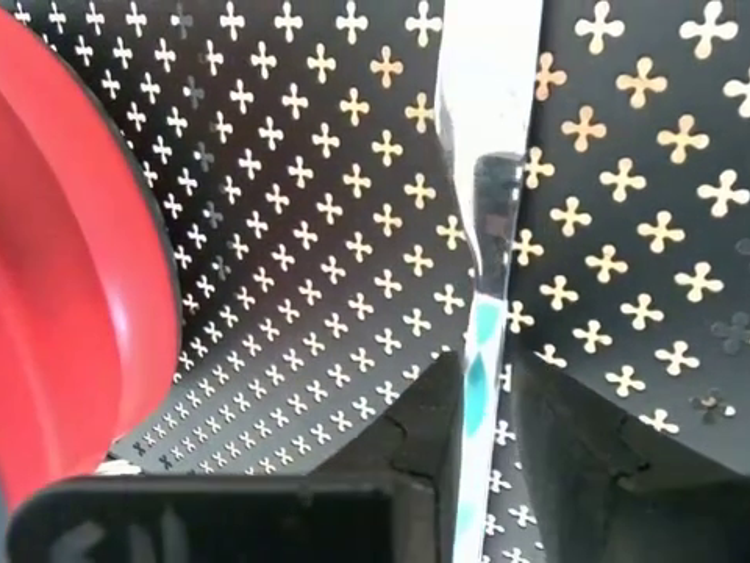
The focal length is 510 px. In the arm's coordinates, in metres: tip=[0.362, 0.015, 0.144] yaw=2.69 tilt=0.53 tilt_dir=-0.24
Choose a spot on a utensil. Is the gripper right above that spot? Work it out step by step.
Utensil: pixel (483, 252)
Going straight down, the gripper lands at: (488, 367)
Gap right in the picture ~ -0.003 m
Gap up in the picture ~ 0.025 m
Picture right, in the arm's axes = (cos(yaw), sin(yaw)) = (cos(2.69), sin(2.69)) = (-0.900, 0.436)
Picture up, in the arm's axes = (-sin(yaw), cos(yaw)) = (-0.436, -0.900)
Move = gap right * picture right + gap up * picture up = -0.003 * (-0.900, 0.436) + 0.025 * (-0.436, -0.900) = (-0.008, -0.024) m
Goal = tip + move = (0.362, 0.015) + (-0.008, -0.024) = (0.354, -0.009) m
Length of the move = sqrt((-0.008)**2 + (-0.024)**2) = 0.025 m
Lined up (within 0.02 m)? 0.025 >= 0.02, so no
